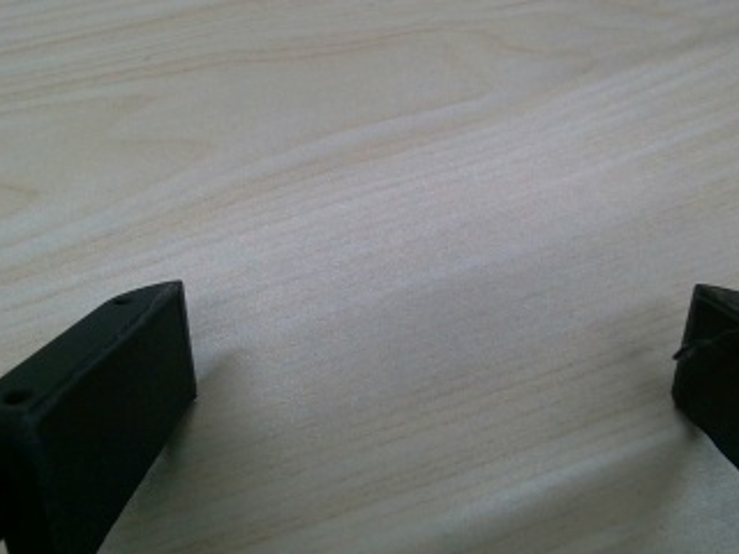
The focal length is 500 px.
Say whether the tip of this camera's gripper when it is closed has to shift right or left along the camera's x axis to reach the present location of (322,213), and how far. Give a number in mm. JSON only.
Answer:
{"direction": "left", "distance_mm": 25}

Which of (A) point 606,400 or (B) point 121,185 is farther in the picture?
(B) point 121,185

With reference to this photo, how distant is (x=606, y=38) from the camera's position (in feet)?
0.466

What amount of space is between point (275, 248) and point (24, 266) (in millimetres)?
58

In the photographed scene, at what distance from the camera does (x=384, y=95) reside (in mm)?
135

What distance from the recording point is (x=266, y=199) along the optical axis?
122 millimetres

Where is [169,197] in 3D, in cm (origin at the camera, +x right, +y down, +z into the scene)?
(-4.8, -1.9, 12.3)

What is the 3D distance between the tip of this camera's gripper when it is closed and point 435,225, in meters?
0.020

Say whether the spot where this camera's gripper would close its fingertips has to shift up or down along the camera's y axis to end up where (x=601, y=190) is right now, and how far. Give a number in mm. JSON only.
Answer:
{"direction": "up", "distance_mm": 29}

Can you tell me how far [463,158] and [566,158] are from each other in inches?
1.04

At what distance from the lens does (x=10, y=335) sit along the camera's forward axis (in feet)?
0.361

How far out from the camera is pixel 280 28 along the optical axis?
0.485 ft

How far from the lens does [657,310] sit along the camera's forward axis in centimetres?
10.8

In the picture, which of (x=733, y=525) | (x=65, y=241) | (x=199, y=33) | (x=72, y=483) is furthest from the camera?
(x=199, y=33)

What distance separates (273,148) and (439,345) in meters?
0.065

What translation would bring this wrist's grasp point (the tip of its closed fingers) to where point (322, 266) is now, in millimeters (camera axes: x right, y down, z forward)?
(-25, -10, 2)

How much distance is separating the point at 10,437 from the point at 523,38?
0.149 meters

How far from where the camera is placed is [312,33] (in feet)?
0.480

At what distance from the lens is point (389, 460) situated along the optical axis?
0.320 feet

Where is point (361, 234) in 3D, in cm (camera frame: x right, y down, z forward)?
(-0.2, -1.0, 11.7)

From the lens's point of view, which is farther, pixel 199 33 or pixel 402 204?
pixel 199 33

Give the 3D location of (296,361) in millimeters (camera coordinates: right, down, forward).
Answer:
(-15, 18, 106)

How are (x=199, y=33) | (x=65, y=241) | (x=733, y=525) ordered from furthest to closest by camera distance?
1. (x=199, y=33)
2. (x=65, y=241)
3. (x=733, y=525)

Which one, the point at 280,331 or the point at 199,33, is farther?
the point at 199,33

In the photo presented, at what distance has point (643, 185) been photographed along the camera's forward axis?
12.0 centimetres

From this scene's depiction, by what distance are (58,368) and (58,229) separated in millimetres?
70

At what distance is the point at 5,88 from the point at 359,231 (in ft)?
0.355
